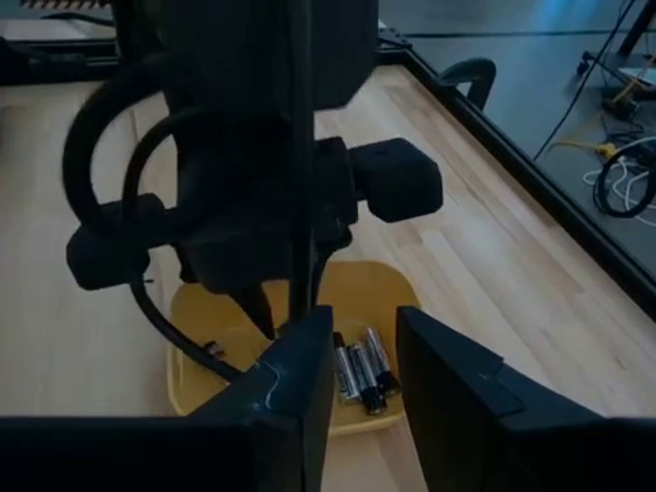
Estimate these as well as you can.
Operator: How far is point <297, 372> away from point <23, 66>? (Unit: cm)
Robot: 58.2 cm
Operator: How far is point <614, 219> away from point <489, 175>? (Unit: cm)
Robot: 171.3 cm
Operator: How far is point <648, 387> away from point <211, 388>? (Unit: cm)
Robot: 32.4 cm
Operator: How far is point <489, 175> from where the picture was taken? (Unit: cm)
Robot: 50.1 cm
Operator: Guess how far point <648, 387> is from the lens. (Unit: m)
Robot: 0.338 m
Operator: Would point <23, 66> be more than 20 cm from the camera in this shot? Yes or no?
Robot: Yes
